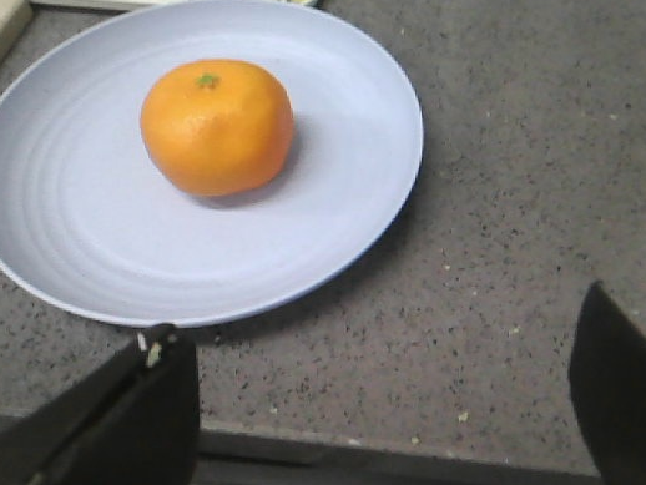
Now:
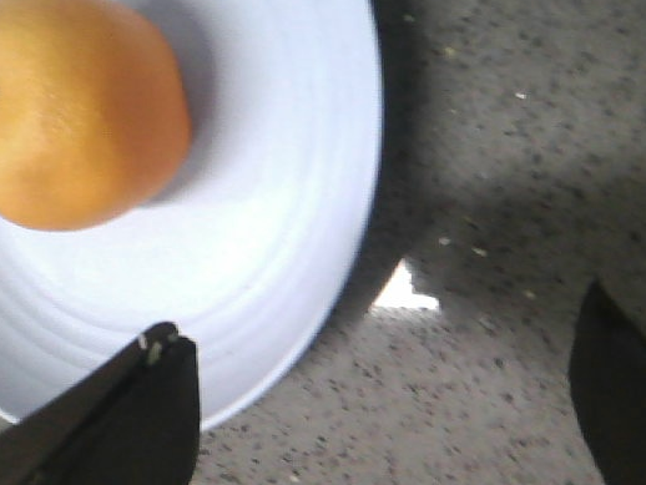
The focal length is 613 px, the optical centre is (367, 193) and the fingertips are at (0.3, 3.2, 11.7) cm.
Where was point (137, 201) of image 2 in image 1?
[243, 181]
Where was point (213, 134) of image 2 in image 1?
[290, 178]
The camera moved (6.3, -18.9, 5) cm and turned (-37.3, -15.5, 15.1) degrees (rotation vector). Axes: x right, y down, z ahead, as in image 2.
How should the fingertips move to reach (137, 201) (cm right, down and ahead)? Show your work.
Same point in image 1: (243, 181)
Lens distortion: small
Without the rotation = (243, 181) rotated by (37.3, 15.5, -15.1) degrees = (344, -263)
Disparity in y = -263 - 201 = -464 px
Pixels from centre = -263 - 193 = -456 px
Depth = (focal length × move down - pixels from centre × move ahead) / disparity = (613 × (-18.9) - (-456) × 5) / (-464) = (-11585.7 - (-2280)) / (-464) = -9305.7 / (-464) = 20.1 cm
Right of the camera = (x - centre x) × depth / focal length = (137 - 367) × 20.1 / 613 = -7.5 cm
Down from the camera = (y - centre y) × depth / focal length = (201 - 193) × 20.1 / 613 = 0.3 cm
Offset = (right, down, depth) - fingertips = (-7.5, 0.3, 20.1) - (0.3, 3.2, 11.7) = (-7.8, -2.9, 8.4) cm
Would closing now pinch that exact spot? no
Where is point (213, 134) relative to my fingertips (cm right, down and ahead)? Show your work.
Same point in image 1: (290, 178)
Lens distortion: small
Without the rotation = (290, 178) rotated by (37.3, 15.5, -15.1) degrees = (397, -291)
Disparity in y = -291 - 134 = -425 px
Pixels from centre = -291 - 193 = -484 px
Depth = (focal length × move down - pixels from centre × move ahead) / disparity = (613 × (-18.9) - (-484) × 5) / (-425) = (-11585.7 - (-2420)) / (-425) = -9165.7 / (-425) = 21.6 cm
Right of the camera = (x - centre x) × depth / focal length = (213 - 367) × 21.6 / 613 = -5.4 cm
Down from the camera = (y - centre y) × depth / focal length = (134 - 193) × 21.6 / 613 = -2.1 cm
Offset = (right, down, depth) - fingertips = (-5.4, -2.1, 21.6) - (0.3, 3.2, 11.7) = (-5.7, -5.3, 9.9) cm
Would closing now pinch that exact spot? no
